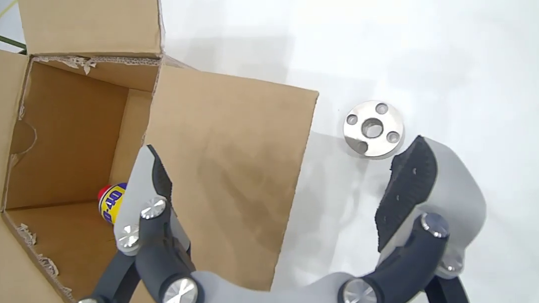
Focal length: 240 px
Is the round metal flange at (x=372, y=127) too wide to grasp if the fingers open to 0.1 m? Return JSON. -> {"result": false}
As the image shows it, is the round metal flange left or right of the box at (x=62, y=118)? Return JSON. -> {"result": "right"}
Thinking about the box at (x=62, y=118), would the round metal flange need to go farther away from the camera or closer to the camera to end up in the same spot? Return JSON. -> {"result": "farther"}
